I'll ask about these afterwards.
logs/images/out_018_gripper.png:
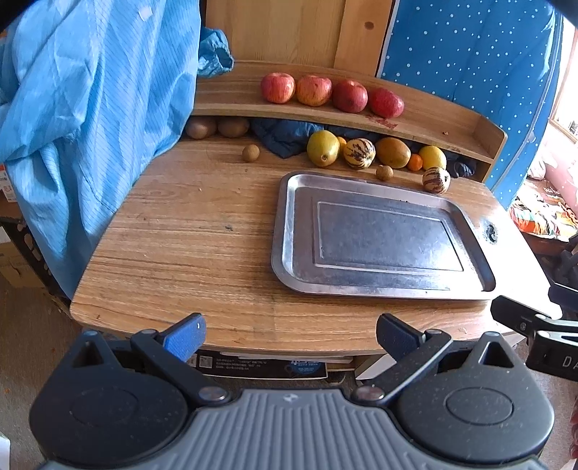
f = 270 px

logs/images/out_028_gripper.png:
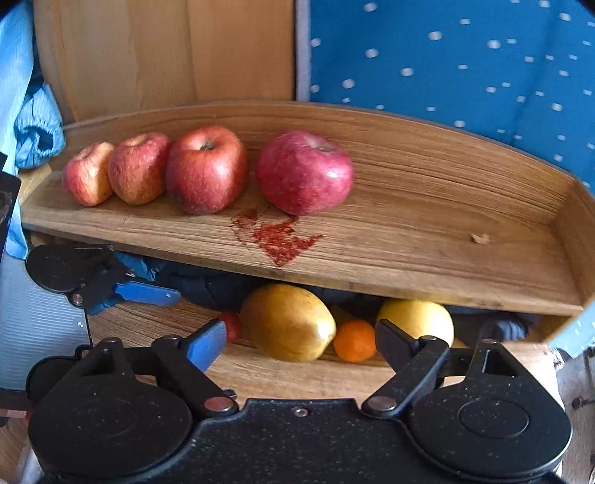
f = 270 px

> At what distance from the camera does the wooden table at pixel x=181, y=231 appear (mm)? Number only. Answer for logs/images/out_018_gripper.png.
296
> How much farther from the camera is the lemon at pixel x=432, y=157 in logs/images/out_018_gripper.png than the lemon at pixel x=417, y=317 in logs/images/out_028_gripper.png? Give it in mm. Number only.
269
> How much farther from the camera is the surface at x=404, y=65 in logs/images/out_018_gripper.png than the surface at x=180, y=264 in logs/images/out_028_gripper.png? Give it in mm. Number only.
209
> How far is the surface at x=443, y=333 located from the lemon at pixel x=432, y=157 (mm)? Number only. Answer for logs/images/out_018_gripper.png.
461
